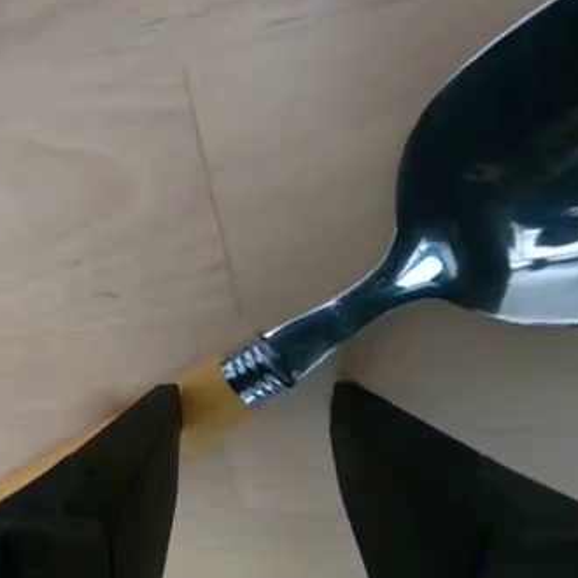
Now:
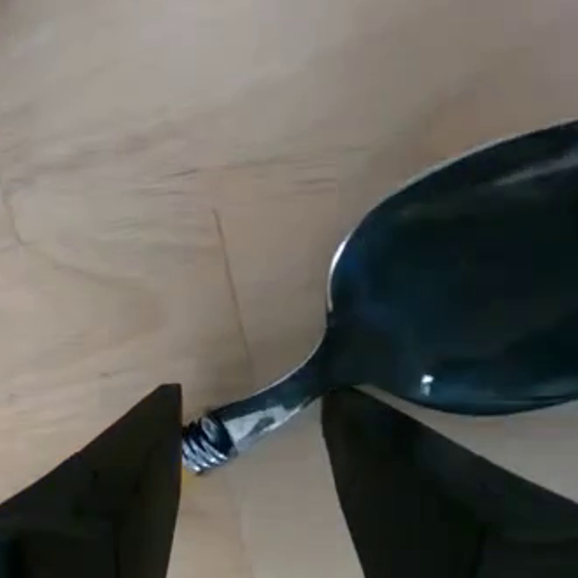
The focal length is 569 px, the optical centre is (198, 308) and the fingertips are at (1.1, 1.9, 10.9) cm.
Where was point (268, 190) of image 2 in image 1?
[236, 35]
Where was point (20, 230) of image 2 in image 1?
out of view
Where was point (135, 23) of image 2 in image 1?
out of view
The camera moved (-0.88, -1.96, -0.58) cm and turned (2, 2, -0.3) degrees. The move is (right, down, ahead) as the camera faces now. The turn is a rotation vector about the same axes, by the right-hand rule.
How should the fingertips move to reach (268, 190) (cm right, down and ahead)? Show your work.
Match in image 1: (236, 35)
Lens distortion: small
Without the rotation = (236, 35) rotated by (-2, -2, 0.3) degrees = (217, 60)
Shift in y = 60 − 190 = -130 px
Pixels from centre = 60 − 308 = -248 px
Depth = (focal length × move down − pixels from centre × move ahead) ÷ shift = (569 × (-1.96) − (-248) × (-0.58)) ÷ (-130) = (-1115.24 − 143.84) ÷ (-130) = -1259.08 ÷ (-130) = 9.7 cm
Right of the camera = (x − centre x) × depth ÷ focal length = (268 − 198) × 9.7 ÷ 569 = 1.2 cm
Down from the camera = (y − centre y) × depth ÷ focal length = (190 − 308) × 9.7 ÷ 569 = -2.0 cm
From the fingertips = (right, down, depth) − fingertips = (1.2, -2.0, 9.7) − (1.1, 1.9, 10.9) = (0.1, -3.9, -1.2) cm
Would closing now pinch that exact spot? no
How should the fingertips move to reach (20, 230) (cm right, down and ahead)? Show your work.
Match in image 1: out of view, so can't triangulate
Depth by eye ≈ 11.4 cm
Right of the camera = (x − centre x) × depth ÷ focal length = (20 − 198) × 11.4 ÷ 569 = -3.6 cm
Down from the camera = (y − centre y) × depth ÷ focal length = (230 − 308) × 11.4 ÷ 569 = -1.6 cm
From the fingertips = (right, down, depth) − fingertips = (-3.6, -1.6, 11.4) − (1.1, 1.9, 10.9) = (-4.7, -3.5, 0.5) cm
Would closing now pinch that exact spot? no
